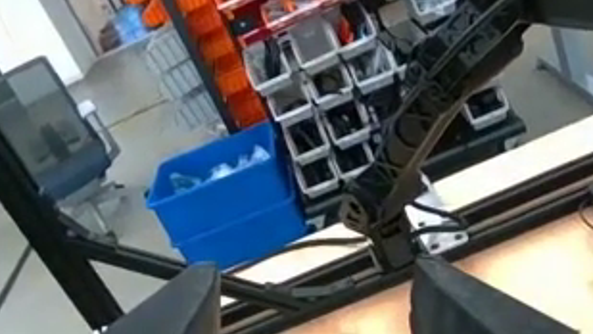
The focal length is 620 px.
Which is the far one, the spot at <354, 93> or the spot at <569, 181>?
A. the spot at <354, 93>
B. the spot at <569, 181>
A.
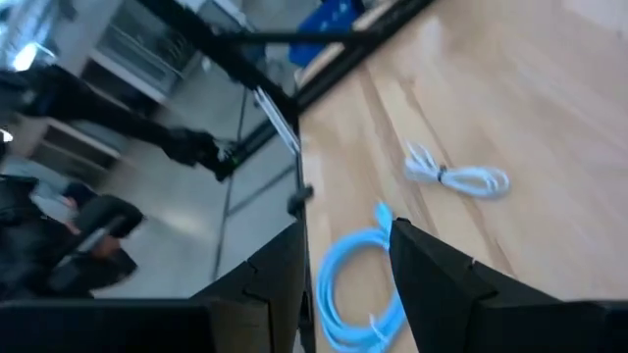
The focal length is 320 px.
Which is the far one, the spot at <570, 107> or the spot at <311, 75>?
A. the spot at <311, 75>
B. the spot at <570, 107>
A.
